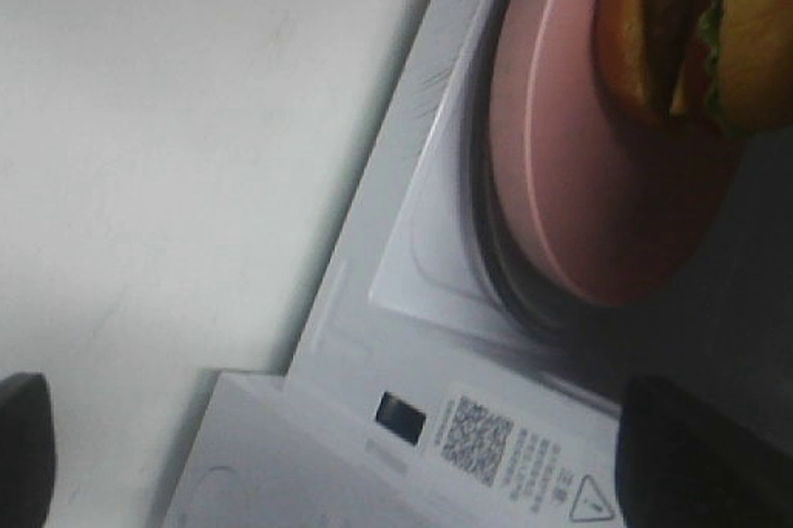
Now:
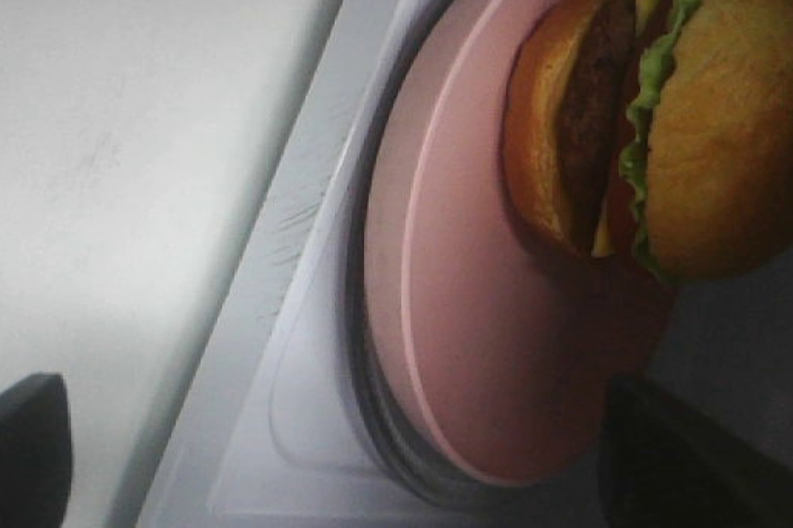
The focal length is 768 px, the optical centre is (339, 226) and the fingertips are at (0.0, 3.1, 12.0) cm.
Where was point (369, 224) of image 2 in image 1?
[496, 75]
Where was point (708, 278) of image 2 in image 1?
[766, 125]
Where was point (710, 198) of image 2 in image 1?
[771, 50]
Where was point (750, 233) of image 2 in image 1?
out of view
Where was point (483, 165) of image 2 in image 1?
[580, 47]
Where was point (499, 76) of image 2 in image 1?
out of view
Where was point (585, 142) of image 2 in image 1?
[668, 16]
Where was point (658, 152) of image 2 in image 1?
[729, 13]
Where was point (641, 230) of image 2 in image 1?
[712, 84]
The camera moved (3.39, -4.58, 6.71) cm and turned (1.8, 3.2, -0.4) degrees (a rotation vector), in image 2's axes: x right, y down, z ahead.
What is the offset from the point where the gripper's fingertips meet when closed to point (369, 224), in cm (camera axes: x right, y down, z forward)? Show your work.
Same point in image 1: (496, 75)
Lens distortion: small
With the camera's turn undone = (496, 75) rotated by (-1.8, -3.2, 0.4) degrees = (452, 102)
Parallax in y = 102 - 224 = -122 px
Pixels from centre = 102 - 226 = -124 px
Depth = (focal length × move down - pixels from centre × move ahead) / parallax = (768 × (-4.58) - (-124) × 6.71) / (-122) = (-3517.44 - (-832.04)) / (-122) = -2685.4 / (-122) = 22.0 cm
Right of the camera = (x - centre x) × depth / focal length = (369 - 339) × 22.0 / 768 = 0.9 cm
Down from the camera = (y - centre y) × depth / focal length = (224 - 226) × 22.0 / 768 = -0.1 cm
From the fingertips = (right, down, depth) - fingertips = (0.9, -0.1, 22.0) - (0.0, 3.1, 12.0) = (0.9, -3.2, 10.0) cm
Would closing now pinch that exact spot? no
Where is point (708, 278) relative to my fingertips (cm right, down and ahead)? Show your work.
Same point in image 1: (766, 125)
Lens distortion: small
With the camera's turn undone = (766, 125) rotated by (-1.8, -3.2, 0.4) degrees = (711, 155)
Parallax in y = 155 - 278 = -123 px
Pixels from centre = 155 - 226 = -71 px
Depth = (focal length × move down - pixels from centre × move ahead) / parallax = (768 × (-4.58) - (-71) × 6.71) / (-123) = (-3517.44 - (-476.41)) / (-123) = -3041.03 / (-123) = 24.7 cm
Right of the camera ≈ 11.7 cm
Down from the camera ≈ 1.7 cm
From the fingertips = (right, down, depth) - fingertips = (11.7, 1.7, 24.7) - (0.0, 3.1, 12.0) = (11.7, -1.4, 12.7) cm
Would closing now pinch that exact spot? no
